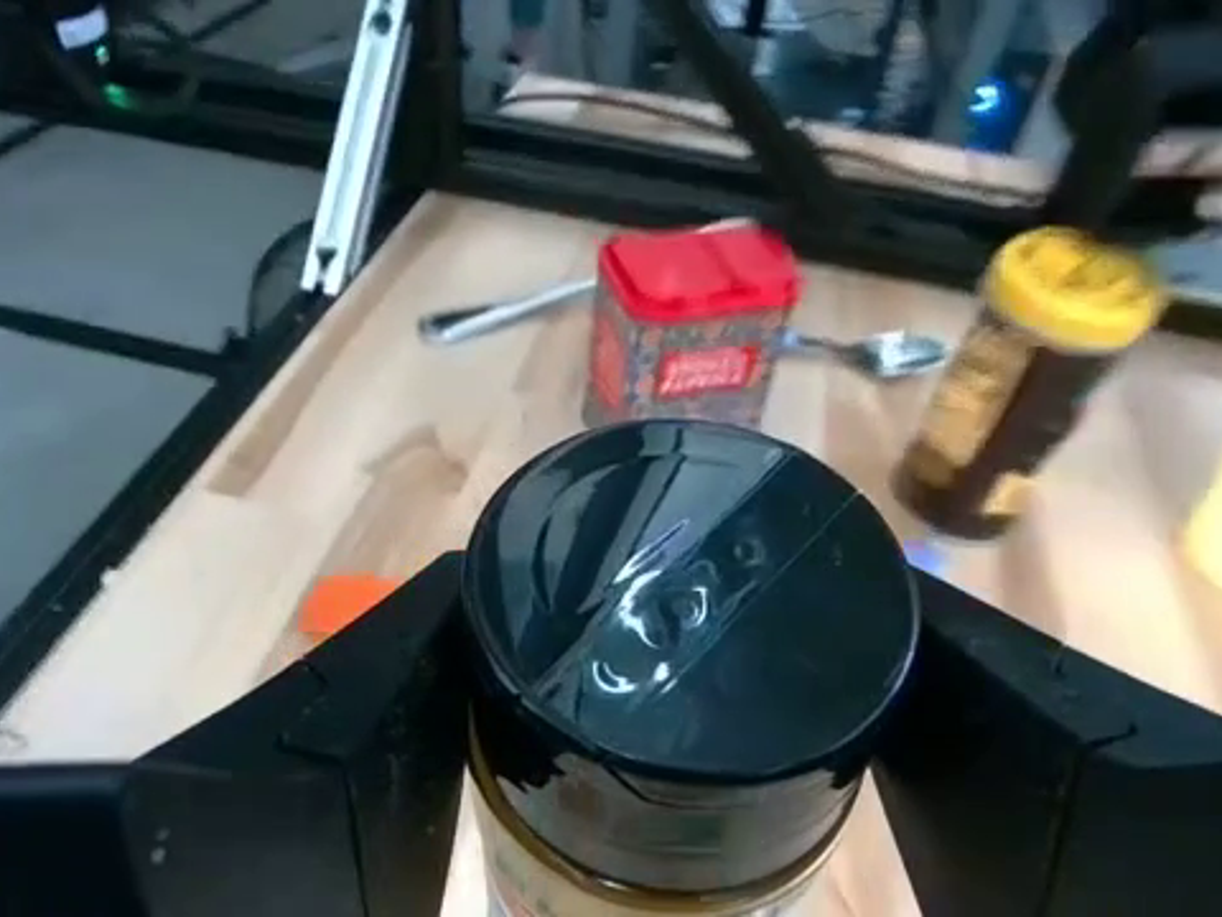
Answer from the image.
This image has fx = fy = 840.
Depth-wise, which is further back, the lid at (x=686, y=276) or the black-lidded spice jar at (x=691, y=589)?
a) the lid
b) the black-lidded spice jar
a

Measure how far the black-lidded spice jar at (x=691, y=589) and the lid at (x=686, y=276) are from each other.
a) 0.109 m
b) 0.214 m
b

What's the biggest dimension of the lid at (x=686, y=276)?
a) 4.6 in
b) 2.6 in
b

